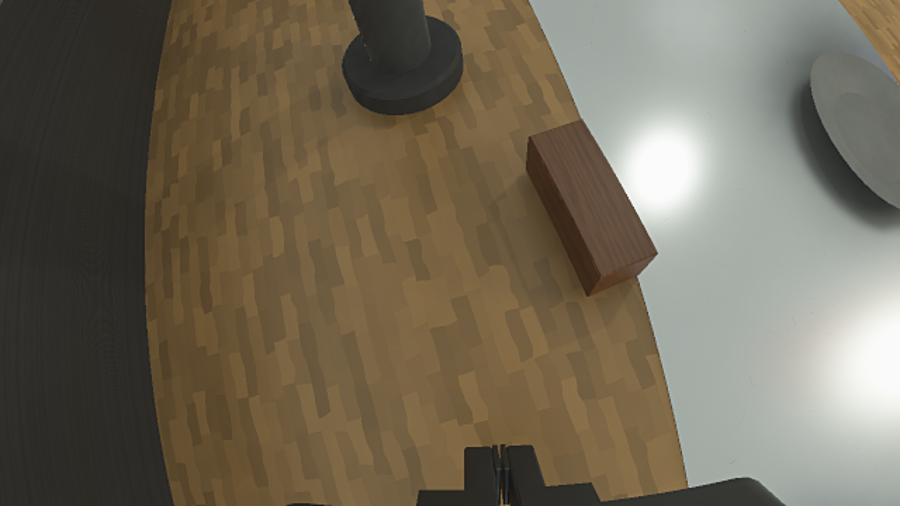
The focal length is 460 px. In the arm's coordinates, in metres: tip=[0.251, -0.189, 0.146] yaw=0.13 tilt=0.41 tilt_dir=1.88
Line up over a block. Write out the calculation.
Block: at (588, 207)
Spot straight below the gripper: (499, 439)
Error right in the image ≈ 0.051 m
Error up in the image ≈ 0.117 m
Image right, in the arm's axes = (cos(yaw), sin(yaw)) = (cos(0.13), sin(0.13)) = (0.992, 0.130)
Image up, in the arm's axes = (-sin(yaw), cos(yaw)) = (-0.130, 0.992)
Move = error right × image right + error up × image up = 0.051 × (0.992, 0.130) + 0.117 × (-0.130, 0.992) = (0.035, 0.123) m
Target = tip + move = (0.251, -0.189) + (0.035, 0.123) = (0.286, -0.066) m
Distance to move = √(0.035² + 0.123²) = 0.128 m
Lined up to begin with (within 0.02 m)? 0.128 ≥ 0.02, so no
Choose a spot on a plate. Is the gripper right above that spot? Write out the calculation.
Plate: at (861, 118)
Spot straight below the gripper: (499, 439)
Error right in the image ≈ 0.332 m
Error up in the image ≈ 0.216 m
Image right, in the arm's axes = (cos(yaw), sin(yaw)) = (cos(0.13), sin(0.13)) = (0.992, 0.130)
Image up, in the arm's axes = (-sin(yaw), cos(yaw)) = (-0.130, 0.992)
Move = error right × image right + error up × image up = 0.332 × (0.992, 0.130) + 0.216 × (-0.130, 0.992) = (0.301, 0.257) m
Target = tip + move = (0.251, -0.189) + (0.301, 0.257) = (0.552, 0.068) m
Distance to move = √(0.301² + 0.257²) = 0.396 m
Lined up (within 0.02 m)? 0.396 ≥ 0.02, so no
